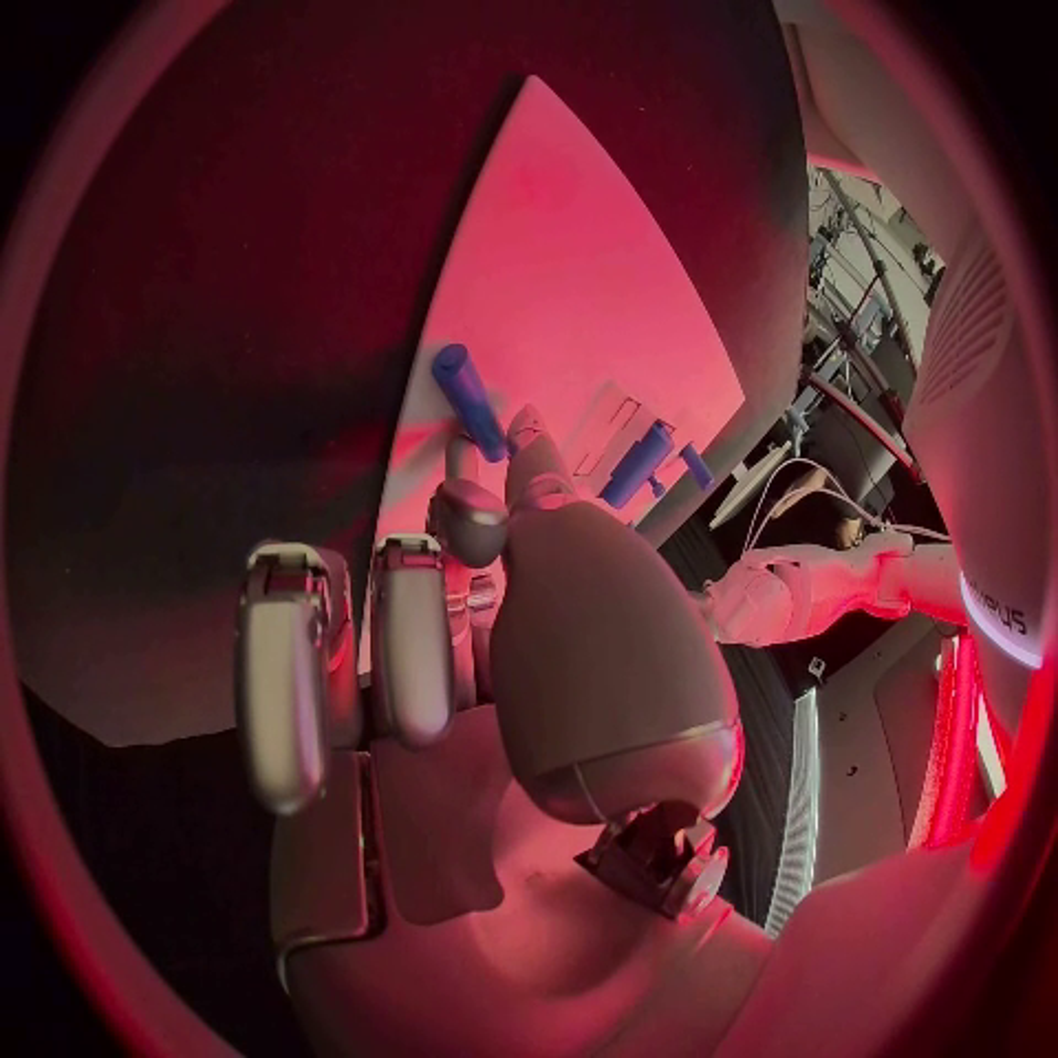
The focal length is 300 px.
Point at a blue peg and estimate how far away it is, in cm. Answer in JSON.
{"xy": [466, 397], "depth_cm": 10.8}
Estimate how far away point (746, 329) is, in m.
0.194
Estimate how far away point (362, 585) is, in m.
0.182
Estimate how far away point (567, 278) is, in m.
0.103
